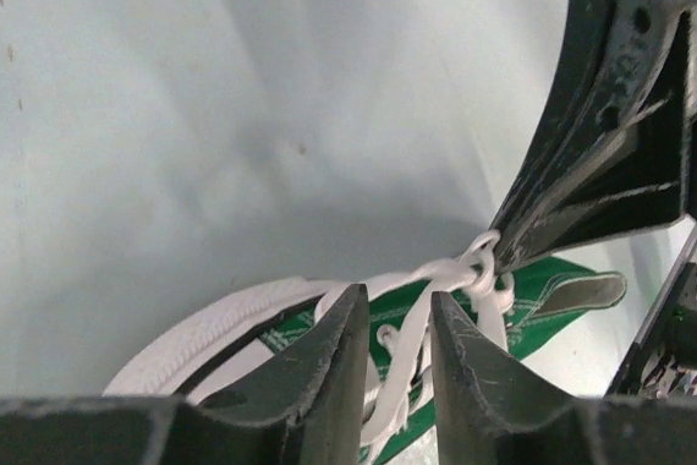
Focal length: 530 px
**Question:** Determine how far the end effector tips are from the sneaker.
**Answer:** 76 millimeters, roughly.

